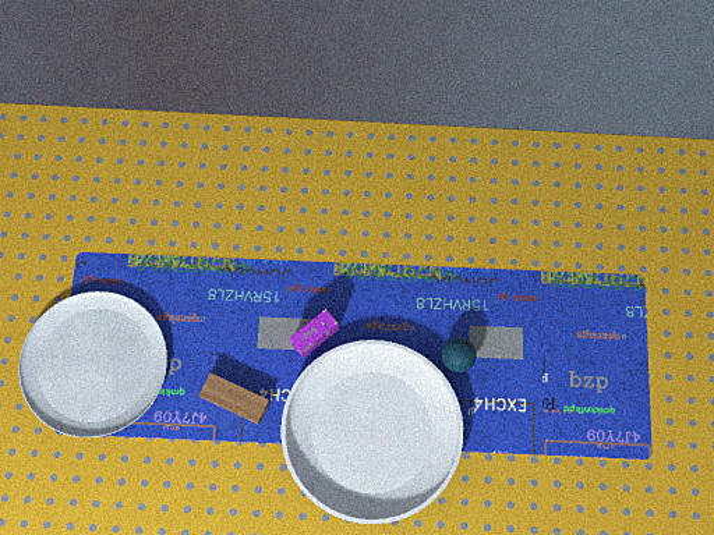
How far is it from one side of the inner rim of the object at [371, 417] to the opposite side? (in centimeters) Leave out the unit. 19
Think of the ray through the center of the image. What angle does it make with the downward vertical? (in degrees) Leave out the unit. 16
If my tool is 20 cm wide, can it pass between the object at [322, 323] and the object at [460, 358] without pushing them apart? Nope
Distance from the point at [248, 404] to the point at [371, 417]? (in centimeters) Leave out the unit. 14
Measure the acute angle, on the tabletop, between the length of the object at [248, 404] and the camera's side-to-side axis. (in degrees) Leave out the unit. 25
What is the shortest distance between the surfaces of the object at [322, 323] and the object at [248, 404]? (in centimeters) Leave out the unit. 6
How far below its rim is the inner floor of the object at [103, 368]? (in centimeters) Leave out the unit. 1
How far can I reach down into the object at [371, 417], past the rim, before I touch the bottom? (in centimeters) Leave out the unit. 2
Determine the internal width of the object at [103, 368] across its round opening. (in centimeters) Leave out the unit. 17
